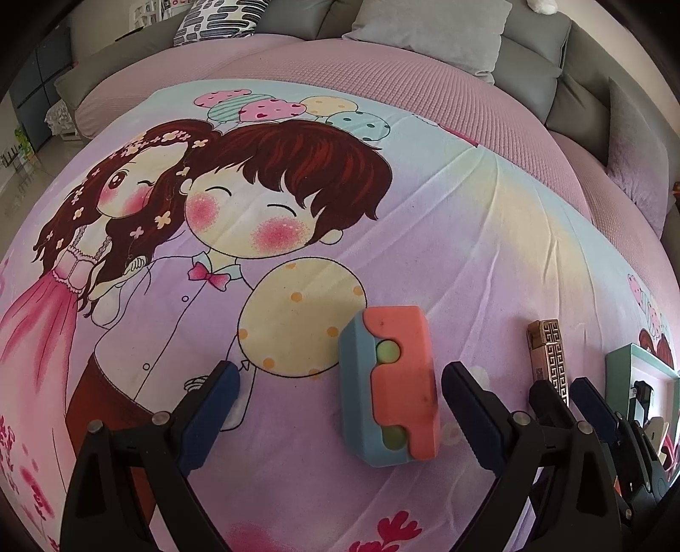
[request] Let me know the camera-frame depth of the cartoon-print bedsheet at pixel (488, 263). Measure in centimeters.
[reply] 15.2 cm
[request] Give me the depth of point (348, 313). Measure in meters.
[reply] 0.130 m
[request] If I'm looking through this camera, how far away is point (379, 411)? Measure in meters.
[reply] 0.093 m
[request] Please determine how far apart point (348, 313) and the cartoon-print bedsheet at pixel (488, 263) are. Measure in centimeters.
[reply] 10.1 cm
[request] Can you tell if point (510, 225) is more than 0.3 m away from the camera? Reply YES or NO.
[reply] NO
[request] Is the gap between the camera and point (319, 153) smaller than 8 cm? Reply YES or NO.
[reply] NO
